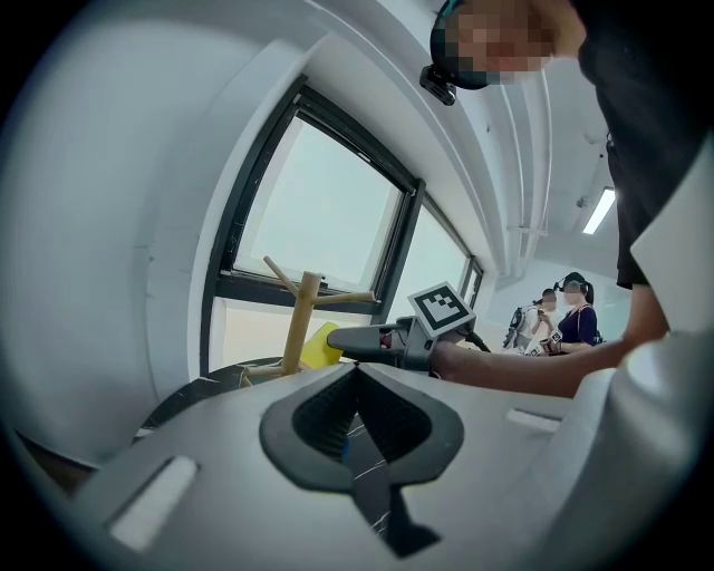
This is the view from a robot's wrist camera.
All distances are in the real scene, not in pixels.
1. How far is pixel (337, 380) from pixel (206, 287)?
I'd say 59.8 cm.
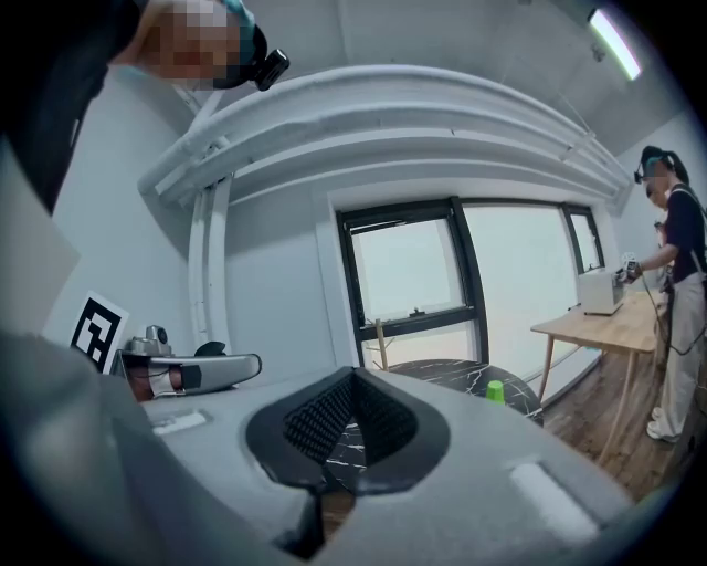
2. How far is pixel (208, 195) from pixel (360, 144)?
I'd say 100.4 cm.
